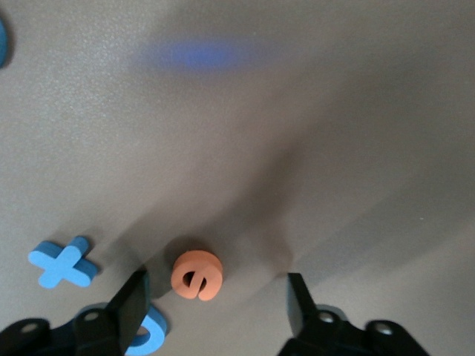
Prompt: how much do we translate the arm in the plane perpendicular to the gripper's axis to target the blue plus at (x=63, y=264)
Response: Left: 73 millimetres and up: 23 millimetres

